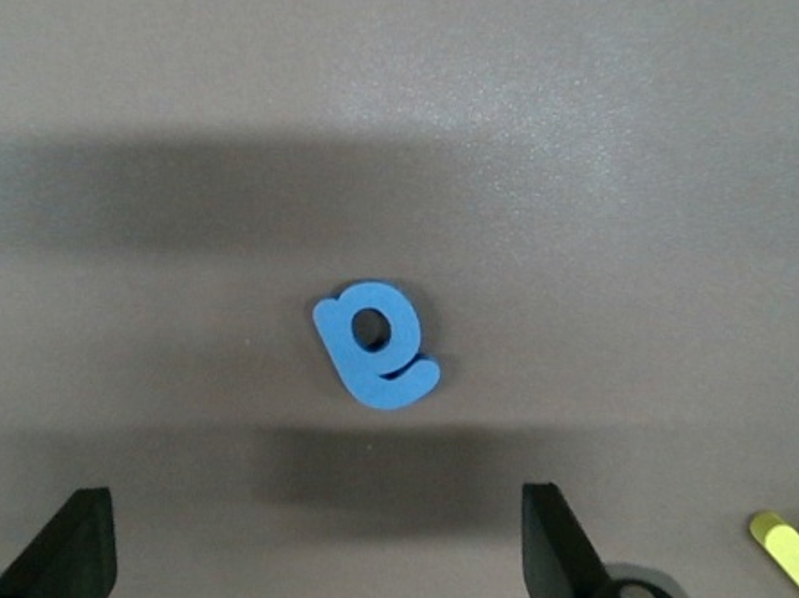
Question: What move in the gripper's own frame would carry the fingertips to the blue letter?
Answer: Right: 1.7 cm / up: 2.5 cm / forward: 1.5 cm

